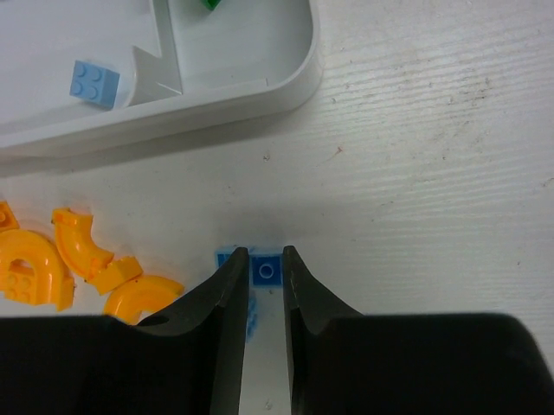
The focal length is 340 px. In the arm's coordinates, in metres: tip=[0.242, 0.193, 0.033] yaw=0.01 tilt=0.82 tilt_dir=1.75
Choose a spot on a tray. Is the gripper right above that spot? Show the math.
Tray: pixel (260, 86)
Where the gripper would land: (272, 248)
Error right in the image ≈ 0.007 m, after correcting for the viewing angle (in raw pixels, the point is left of the landing spot)
Error up in the image ≈ 0.062 m
Image right, in the arm's axes = (cos(yaw), sin(yaw)) = (cos(0.01), sin(0.01)) = (1.000, 0.010)
Image up, in the arm's axes = (-sin(yaw), cos(yaw)) = (-0.010, 1.000)
Move = error right * image right + error up * image up = 0.007 * (1.000, 0.010) + 0.062 * (-0.010, 1.000) = (0.006, 0.062) m
Goal = tip + move = (0.242, 0.193) + (0.006, 0.062) = (0.248, 0.255) m
Distance to move = sqrt(0.006^2 + 0.062^2) = 0.062 m
Lined up (within 0.02 m)? 0.062 >= 0.02, so no
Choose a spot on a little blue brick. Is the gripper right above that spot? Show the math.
Little blue brick: pixel (267, 272)
Where the gripper would land: (272, 248)
Error right in the image ≈ -0.002 m
Error up in the image ≈ -0.011 m
Image right, in the arm's axes = (cos(yaw), sin(yaw)) = (cos(0.01), sin(0.01)) = (1.000, 0.010)
Image up, in the arm's axes = (-sin(yaw), cos(yaw)) = (-0.010, 1.000)
Move = error right * image right + error up * image up = -0.002 * (1.000, 0.010) + (-0.011) * (-0.010, 1.000) = (-0.002, -0.011) m
Goal = tip + move = (0.242, 0.193) + (-0.002, -0.011) = (0.240, 0.182) m
Distance to move = sqrt((-0.002)^2 + (-0.011)^2) = 0.011 m
Lined up (within 0.02 m)? 0.011 < 0.02, so yes
